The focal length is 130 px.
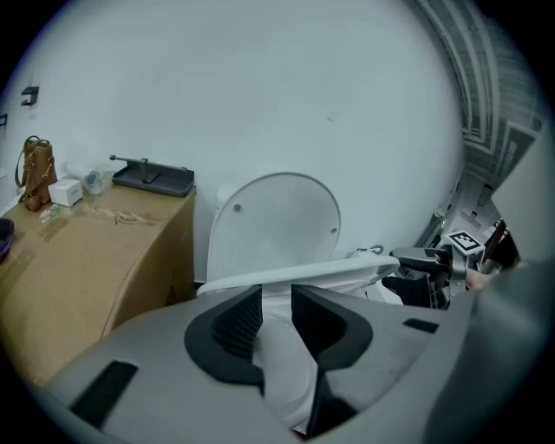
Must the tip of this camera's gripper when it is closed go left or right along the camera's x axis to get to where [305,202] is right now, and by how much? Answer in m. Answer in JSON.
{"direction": "right", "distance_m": 0.060}

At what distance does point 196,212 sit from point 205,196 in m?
0.082

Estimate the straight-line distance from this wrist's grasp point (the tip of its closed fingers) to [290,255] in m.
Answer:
0.252

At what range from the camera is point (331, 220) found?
0.345 metres

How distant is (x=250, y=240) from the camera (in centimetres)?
30.0

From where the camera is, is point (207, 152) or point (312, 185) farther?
point (207, 152)

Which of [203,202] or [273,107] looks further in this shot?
[203,202]

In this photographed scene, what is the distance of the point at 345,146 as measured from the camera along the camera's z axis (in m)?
0.459

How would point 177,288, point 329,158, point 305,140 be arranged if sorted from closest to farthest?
point 177,288, point 305,140, point 329,158

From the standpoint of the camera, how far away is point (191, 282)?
559 millimetres

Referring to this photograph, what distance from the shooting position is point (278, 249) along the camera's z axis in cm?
33.5

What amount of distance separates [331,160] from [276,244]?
1.354 feet

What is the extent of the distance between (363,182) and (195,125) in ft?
2.440

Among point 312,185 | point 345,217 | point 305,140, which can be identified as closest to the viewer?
point 312,185

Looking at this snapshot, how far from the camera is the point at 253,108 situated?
0.334 m

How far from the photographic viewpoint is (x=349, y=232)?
2.435 ft

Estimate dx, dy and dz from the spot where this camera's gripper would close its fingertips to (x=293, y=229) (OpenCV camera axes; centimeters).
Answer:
(3.4, -3.6, 21.1)

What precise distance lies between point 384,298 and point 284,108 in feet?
3.180

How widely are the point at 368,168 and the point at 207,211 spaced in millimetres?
750

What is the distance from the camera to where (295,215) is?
30.5cm

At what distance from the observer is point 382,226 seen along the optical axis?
32.11 inches

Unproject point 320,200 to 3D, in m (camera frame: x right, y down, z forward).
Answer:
(0.108, -0.053, 0.309)

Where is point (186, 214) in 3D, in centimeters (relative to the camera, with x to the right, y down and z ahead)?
(-28.5, -2.5, 36.7)

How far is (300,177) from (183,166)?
39.4 cm

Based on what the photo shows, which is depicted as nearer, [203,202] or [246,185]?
[246,185]

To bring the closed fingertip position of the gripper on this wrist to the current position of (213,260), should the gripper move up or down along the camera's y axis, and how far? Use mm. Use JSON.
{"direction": "down", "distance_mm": 39}

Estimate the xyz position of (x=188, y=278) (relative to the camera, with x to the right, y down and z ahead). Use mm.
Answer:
(-394, 254, 500)
